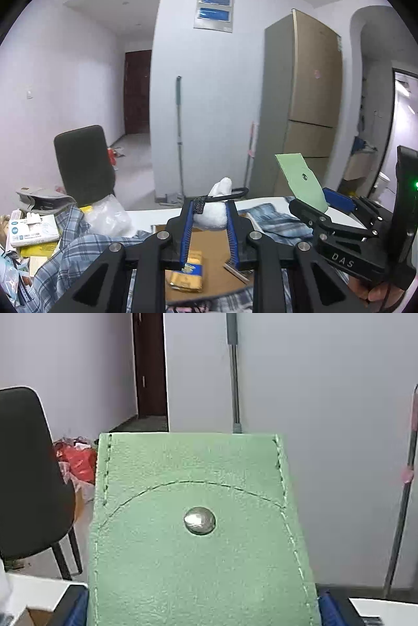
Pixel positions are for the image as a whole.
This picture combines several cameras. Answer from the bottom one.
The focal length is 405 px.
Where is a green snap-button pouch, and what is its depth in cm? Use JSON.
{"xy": [199, 569], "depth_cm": 11.7}
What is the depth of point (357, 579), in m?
1.46
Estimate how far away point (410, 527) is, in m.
1.33
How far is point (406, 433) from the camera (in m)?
1.21
